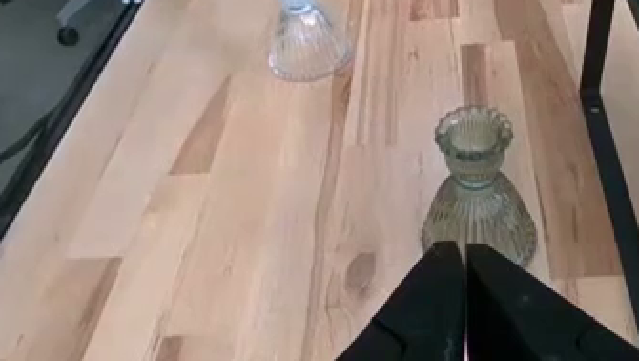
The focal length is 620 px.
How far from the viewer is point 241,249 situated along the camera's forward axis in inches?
15.90

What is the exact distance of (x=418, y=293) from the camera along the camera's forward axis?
0.082m

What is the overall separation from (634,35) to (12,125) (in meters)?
0.536

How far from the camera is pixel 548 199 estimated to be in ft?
1.232

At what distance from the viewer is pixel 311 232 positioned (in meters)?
0.401

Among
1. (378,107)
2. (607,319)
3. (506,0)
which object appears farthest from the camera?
(506,0)

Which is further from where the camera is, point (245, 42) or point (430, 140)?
point (245, 42)

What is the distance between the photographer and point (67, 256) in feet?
1.415

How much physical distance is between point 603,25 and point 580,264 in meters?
0.160

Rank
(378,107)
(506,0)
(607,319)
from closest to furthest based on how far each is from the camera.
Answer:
(607,319) → (378,107) → (506,0)

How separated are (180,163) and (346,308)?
185mm

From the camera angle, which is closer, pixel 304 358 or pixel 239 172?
pixel 304 358

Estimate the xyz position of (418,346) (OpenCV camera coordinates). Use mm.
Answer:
(11, 18, 67)

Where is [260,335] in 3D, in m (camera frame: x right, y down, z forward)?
(-0.031, 0.087, 0.359)

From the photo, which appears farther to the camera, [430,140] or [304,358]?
[430,140]

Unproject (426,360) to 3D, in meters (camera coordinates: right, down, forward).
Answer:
(0.011, 0.019, 0.064)

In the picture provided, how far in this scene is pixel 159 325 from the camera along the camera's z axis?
0.379 m

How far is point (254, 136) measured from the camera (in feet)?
1.558

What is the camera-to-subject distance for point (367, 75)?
49.7 centimetres

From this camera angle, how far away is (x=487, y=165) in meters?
0.305

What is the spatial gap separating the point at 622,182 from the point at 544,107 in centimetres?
8.5

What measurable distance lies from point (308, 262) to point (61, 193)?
20.3 centimetres

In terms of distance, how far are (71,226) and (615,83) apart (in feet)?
1.310
